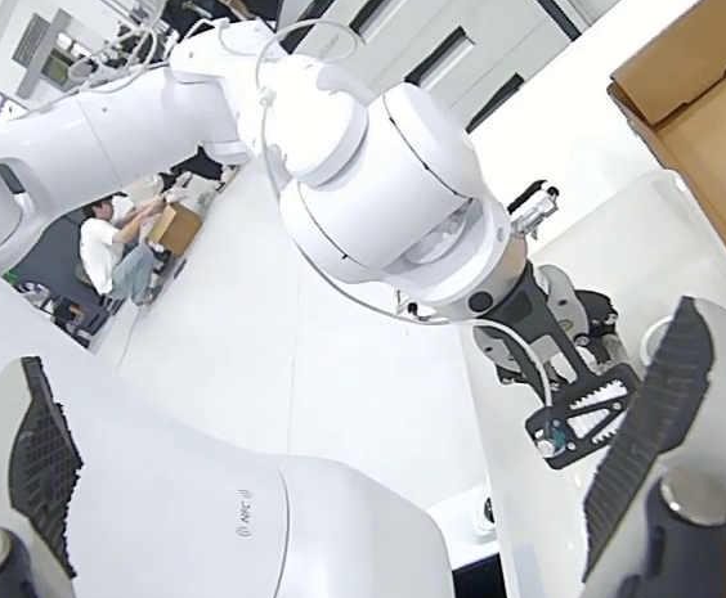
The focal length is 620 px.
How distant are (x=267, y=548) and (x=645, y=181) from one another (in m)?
0.39

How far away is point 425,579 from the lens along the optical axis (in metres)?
0.53

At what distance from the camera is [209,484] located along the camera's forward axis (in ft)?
1.52

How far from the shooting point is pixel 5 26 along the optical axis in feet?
18.20

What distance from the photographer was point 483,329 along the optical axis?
0.41 meters

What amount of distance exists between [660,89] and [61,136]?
51.1 cm

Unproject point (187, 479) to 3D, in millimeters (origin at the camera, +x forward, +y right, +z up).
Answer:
(451, -135, -133)

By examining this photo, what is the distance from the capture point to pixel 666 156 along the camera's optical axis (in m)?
0.50

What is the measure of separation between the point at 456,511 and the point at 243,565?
0.64 meters

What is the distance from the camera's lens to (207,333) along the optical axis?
354.0cm

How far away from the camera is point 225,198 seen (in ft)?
14.84

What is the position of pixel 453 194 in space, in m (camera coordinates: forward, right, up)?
(0.330, 0.044, 0.054)

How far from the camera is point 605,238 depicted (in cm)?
48.3

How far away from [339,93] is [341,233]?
77mm

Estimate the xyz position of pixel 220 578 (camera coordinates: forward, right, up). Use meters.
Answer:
(0.432, -0.106, -0.200)

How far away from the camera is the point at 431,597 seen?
52.6cm
